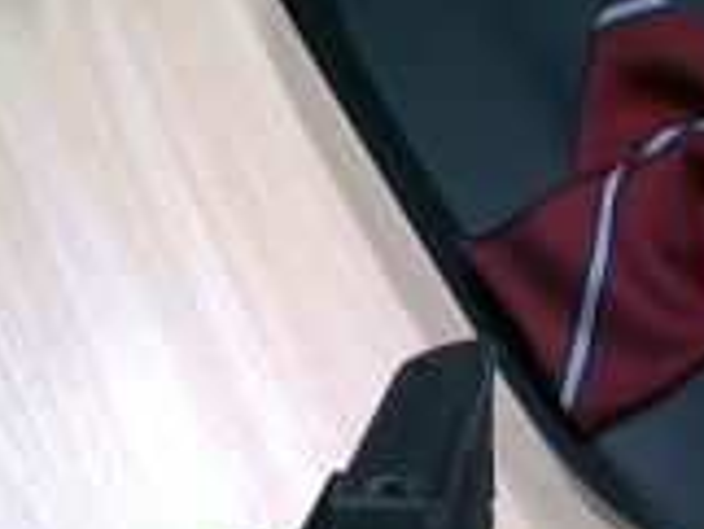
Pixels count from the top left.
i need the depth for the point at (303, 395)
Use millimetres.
Roughly 255 millimetres.
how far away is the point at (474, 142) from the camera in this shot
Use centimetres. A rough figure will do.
It's 27 centimetres away.
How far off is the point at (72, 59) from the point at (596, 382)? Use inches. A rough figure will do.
approx 8 inches
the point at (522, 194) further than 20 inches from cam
no
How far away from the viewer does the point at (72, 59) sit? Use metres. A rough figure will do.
The camera is 0.33 metres from the point at (72, 59).
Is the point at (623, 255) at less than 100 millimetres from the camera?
no
